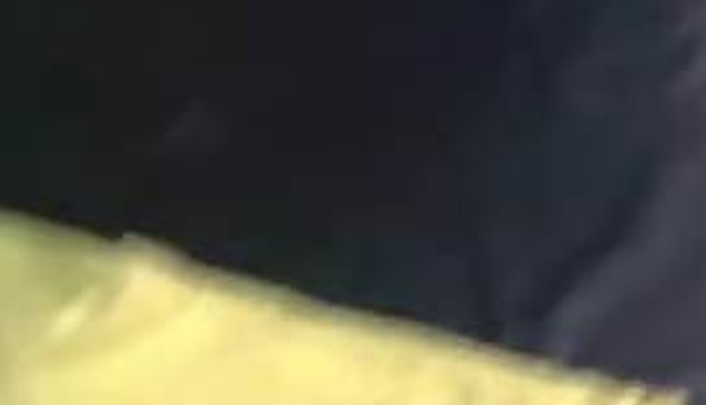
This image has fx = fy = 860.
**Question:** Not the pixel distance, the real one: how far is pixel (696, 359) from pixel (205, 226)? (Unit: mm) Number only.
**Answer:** 230

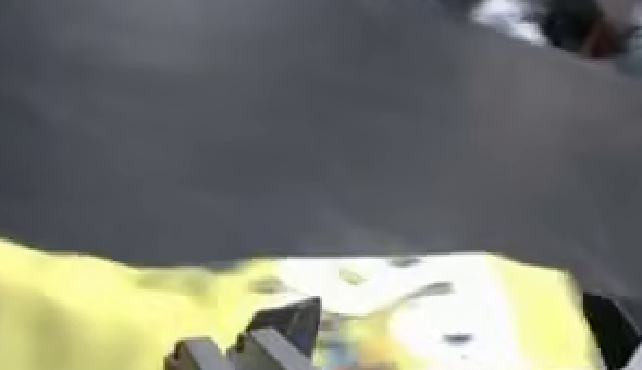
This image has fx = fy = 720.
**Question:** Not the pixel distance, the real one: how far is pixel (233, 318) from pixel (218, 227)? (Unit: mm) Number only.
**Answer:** 57

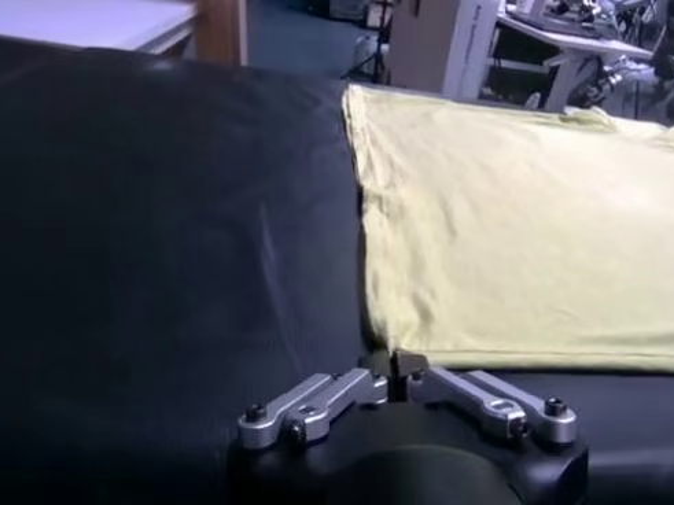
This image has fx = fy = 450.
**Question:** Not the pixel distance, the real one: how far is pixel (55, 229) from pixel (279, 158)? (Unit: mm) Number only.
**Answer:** 189

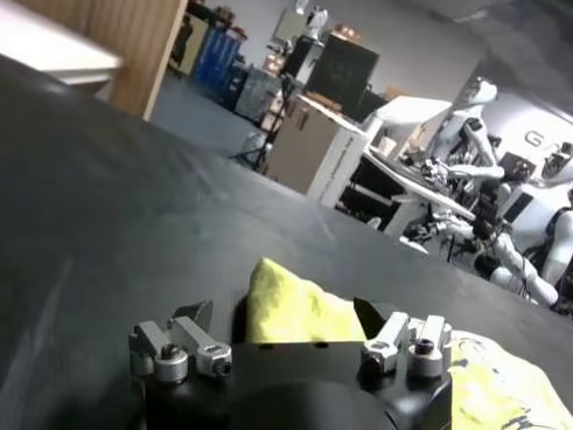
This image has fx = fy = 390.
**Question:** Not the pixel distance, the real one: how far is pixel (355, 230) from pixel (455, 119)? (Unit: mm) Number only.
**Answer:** 2677

